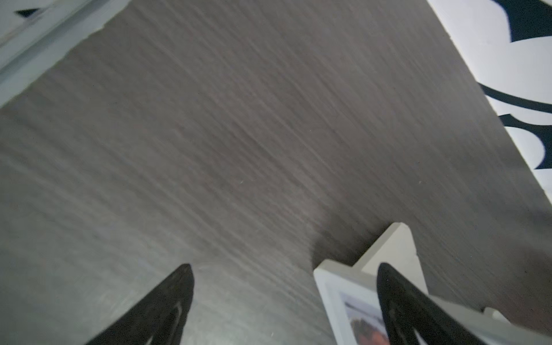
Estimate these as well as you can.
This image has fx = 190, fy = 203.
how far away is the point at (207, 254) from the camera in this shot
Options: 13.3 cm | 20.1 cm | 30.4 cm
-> 13.3 cm
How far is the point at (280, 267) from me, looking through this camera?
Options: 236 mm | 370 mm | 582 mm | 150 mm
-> 150 mm
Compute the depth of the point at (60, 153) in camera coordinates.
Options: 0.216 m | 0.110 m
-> 0.110 m
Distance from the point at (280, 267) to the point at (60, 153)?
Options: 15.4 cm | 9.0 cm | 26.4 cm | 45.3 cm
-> 15.4 cm
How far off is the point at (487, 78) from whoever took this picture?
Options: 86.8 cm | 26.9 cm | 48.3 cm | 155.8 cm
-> 26.9 cm
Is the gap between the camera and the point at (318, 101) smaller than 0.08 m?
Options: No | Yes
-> No
